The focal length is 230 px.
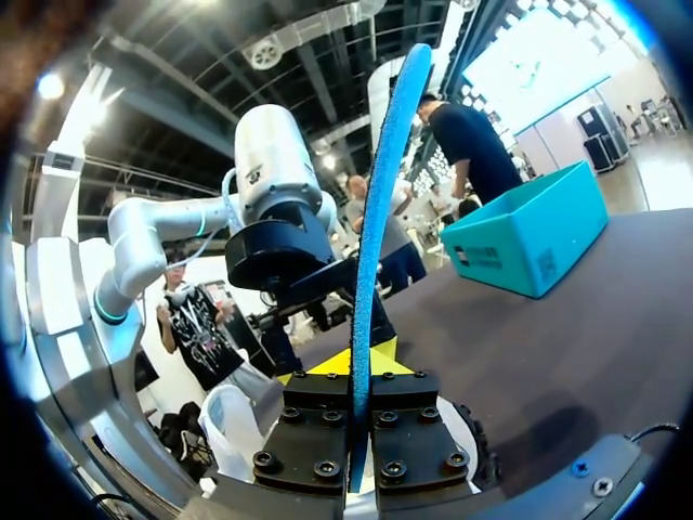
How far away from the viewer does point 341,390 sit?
0.216 ft

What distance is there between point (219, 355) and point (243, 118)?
4.730 ft

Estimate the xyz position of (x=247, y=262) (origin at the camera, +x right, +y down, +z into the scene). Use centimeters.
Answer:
(-7.8, -0.3, 14.3)

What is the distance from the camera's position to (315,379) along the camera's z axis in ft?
0.234

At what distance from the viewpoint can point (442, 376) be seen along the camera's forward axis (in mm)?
269

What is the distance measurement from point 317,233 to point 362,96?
554.5cm

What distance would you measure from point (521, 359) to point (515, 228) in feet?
0.586

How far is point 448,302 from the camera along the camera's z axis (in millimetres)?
496

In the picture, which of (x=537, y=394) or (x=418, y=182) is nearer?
(x=537, y=394)

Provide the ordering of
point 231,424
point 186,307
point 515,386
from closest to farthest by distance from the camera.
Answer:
point 231,424 < point 515,386 < point 186,307

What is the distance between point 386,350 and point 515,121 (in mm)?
1819

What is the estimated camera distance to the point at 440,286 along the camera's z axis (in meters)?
0.645

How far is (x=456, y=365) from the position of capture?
27.3cm

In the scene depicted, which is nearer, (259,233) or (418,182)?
(259,233)

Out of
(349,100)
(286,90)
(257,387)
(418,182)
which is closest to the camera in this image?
(257,387)

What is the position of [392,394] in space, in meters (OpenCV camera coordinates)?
(0.011, 0.045, 0.071)

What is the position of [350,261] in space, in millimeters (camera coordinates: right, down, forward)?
(-10, -4, 194)

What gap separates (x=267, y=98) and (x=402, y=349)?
485.8cm

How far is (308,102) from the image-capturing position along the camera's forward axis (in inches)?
151.01

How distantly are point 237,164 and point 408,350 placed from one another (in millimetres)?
402

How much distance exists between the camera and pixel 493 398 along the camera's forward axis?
179mm

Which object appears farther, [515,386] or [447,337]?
[447,337]

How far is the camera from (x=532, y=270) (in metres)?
0.272
